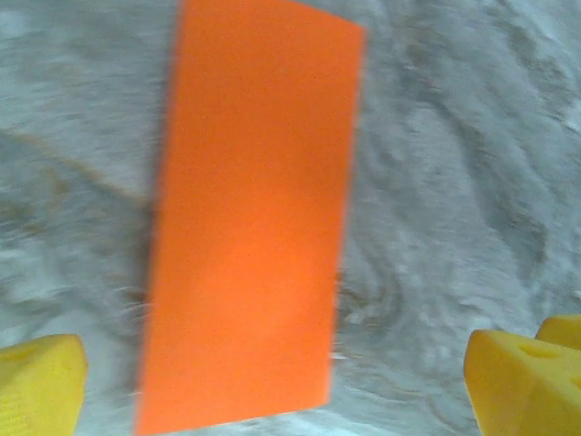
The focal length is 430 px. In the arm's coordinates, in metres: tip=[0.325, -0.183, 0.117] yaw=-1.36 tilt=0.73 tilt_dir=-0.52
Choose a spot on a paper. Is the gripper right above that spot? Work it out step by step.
Paper: pixel (252, 207)
Where the gripper would land: (149, 294)
Offset right in the image: about 0.047 m
Offset up in the image: about 0.037 m
Image right, in the arm's axes = (cos(yaw), sin(yaw)) = (cos(-1.36), sin(-1.36)) = (0.209, -0.978)
Image up, in the arm's axes = (-sin(yaw), cos(yaw)) = (0.978, 0.209)
Move = offset right * image right + offset up * image up = 0.047 * (0.209, -0.978) + 0.037 * (0.978, 0.209) = (0.046, -0.038) m
New position = tip + move = (0.325, -0.183) + (0.046, -0.038) = (0.371, -0.221) m
Distance to move = sqrt(0.046^2 + (-0.038)^2) = 0.060 m
Lined up (within 0.02 m)? 0.060 >= 0.02, so no
